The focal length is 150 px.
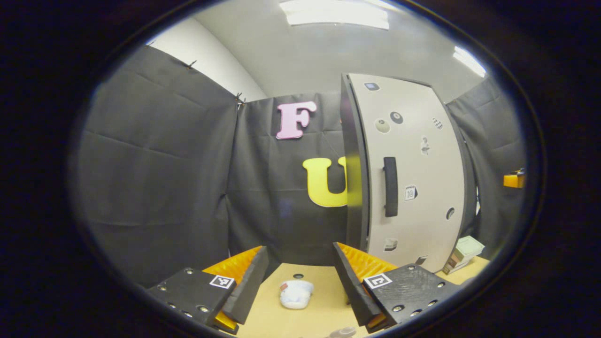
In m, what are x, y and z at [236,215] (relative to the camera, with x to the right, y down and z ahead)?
(-0.428, 0.354, 0.922)

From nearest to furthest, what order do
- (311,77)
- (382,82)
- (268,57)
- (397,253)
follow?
(397,253), (382,82), (268,57), (311,77)

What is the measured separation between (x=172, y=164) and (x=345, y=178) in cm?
95.8

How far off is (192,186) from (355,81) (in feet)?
3.081

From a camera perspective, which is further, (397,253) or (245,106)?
(245,106)

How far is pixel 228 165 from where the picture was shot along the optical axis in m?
1.023

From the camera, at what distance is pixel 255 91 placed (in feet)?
7.079

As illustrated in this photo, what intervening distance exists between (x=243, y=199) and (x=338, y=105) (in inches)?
40.31

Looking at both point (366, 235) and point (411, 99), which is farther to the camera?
point (411, 99)

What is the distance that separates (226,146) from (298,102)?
67.7 cm

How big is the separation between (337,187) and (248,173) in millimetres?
598

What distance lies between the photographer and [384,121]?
13.11 inches

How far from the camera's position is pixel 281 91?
2503mm

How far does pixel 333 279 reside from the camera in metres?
0.582

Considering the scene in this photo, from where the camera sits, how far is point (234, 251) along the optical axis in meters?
0.864

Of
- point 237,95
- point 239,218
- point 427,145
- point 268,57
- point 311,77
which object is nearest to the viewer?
point 427,145

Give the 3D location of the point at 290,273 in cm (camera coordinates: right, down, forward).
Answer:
(-5.2, 68.2, 67.4)

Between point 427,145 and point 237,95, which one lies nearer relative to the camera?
point 427,145

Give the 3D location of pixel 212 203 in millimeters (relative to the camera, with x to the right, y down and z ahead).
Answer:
(-546, 238, 810)

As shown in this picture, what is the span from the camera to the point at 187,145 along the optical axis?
67.5cm

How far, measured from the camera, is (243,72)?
5.953ft

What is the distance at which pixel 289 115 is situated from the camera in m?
1.058

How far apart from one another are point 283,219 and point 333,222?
0.987 feet
